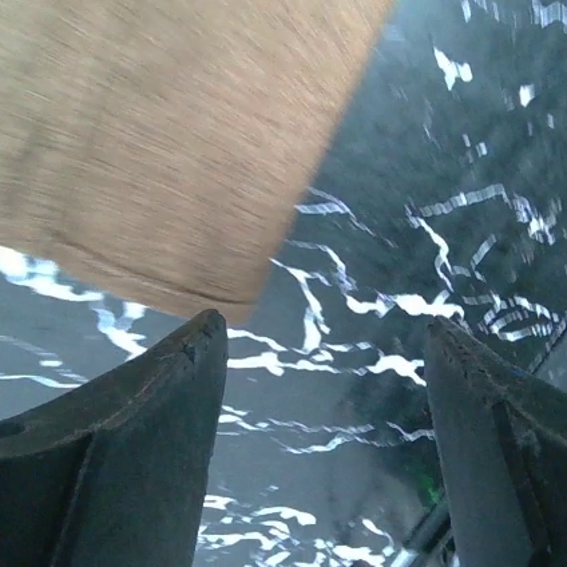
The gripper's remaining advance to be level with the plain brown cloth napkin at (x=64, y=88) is 2.6 inches.
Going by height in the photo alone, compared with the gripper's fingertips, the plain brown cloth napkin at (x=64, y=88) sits higher.
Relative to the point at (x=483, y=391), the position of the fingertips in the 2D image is higher.
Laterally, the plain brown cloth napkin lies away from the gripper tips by 3.1 inches left.
